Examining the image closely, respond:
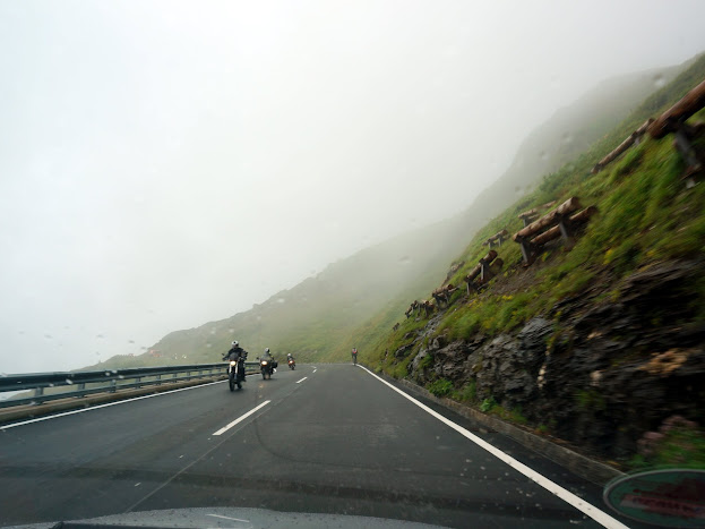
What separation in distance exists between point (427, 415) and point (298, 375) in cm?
1644

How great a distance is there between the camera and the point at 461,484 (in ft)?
12.8

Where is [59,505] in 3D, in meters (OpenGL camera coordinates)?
(-2.73, -2.26, -3.62)

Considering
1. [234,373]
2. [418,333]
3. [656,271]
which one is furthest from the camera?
[418,333]

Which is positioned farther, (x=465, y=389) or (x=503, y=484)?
(x=465, y=389)

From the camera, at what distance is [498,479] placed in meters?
3.99

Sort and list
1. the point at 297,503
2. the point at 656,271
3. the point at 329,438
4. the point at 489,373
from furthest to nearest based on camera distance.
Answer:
the point at 489,373, the point at 329,438, the point at 656,271, the point at 297,503

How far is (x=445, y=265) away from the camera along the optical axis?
255 ft

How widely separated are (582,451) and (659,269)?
2.71 metres

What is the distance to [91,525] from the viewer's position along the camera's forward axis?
2.61 meters

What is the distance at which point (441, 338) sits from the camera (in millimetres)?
13060

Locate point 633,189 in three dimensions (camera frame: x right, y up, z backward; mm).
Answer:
(6281, 1662, -8040)

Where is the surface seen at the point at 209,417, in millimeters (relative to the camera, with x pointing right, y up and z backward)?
(-3176, -3432, -8505)

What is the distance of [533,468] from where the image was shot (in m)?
4.31

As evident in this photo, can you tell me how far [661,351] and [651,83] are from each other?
6815 centimetres

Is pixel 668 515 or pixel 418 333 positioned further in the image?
pixel 418 333

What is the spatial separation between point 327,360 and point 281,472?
223ft

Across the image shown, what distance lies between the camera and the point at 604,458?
13.7 ft

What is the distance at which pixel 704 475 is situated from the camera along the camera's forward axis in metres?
2.33

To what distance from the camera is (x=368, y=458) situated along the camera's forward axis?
16.3 feet

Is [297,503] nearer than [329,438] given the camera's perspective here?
Yes

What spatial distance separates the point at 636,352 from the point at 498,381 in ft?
11.1

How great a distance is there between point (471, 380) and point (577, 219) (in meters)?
5.55
